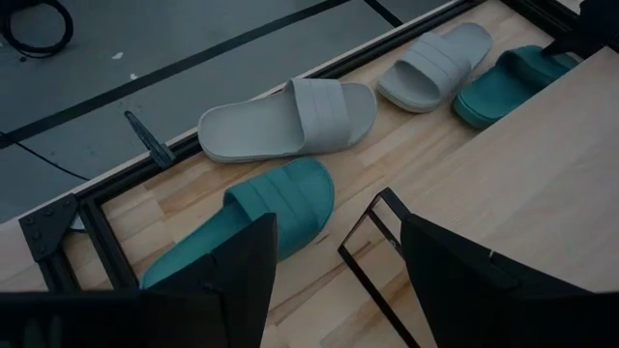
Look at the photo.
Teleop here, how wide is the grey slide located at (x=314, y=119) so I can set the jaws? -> 93mm
